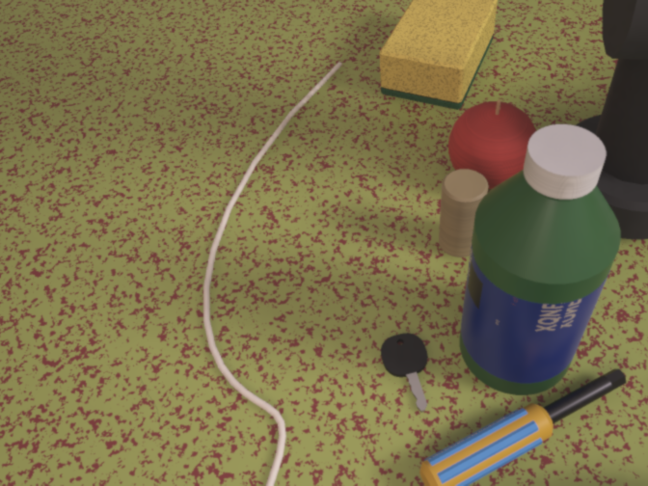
Calculate the distance from the screwdriver near (x=510, y=436) to the cylinder near (x=460, y=210).
They're about 131 mm apart.
The screwdriver near (x=510, y=436) — depth?
Somewhere near 310 mm.
Is it the case that the bottle near (x=538, y=263) is closer to the camera than the cylinder near (x=460, y=210)? Yes or no?
yes
